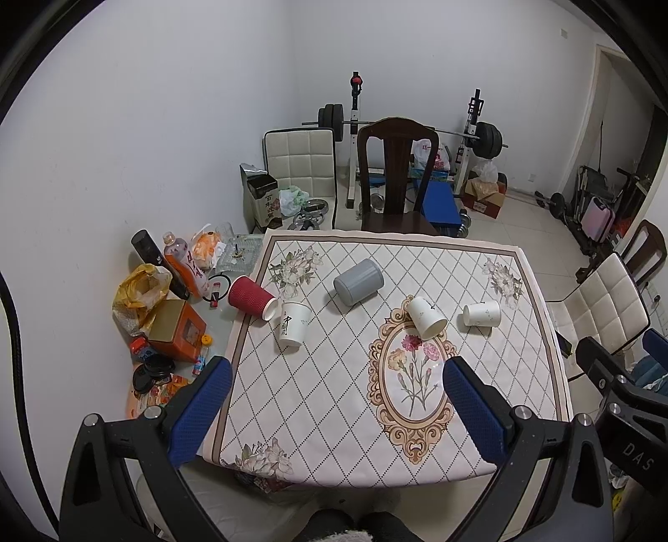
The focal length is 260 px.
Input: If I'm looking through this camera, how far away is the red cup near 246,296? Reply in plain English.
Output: Maybe 583 mm.
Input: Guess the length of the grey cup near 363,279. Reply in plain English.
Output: Roughly 118 mm.
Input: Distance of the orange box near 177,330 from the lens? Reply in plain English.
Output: 485 mm from the camera.
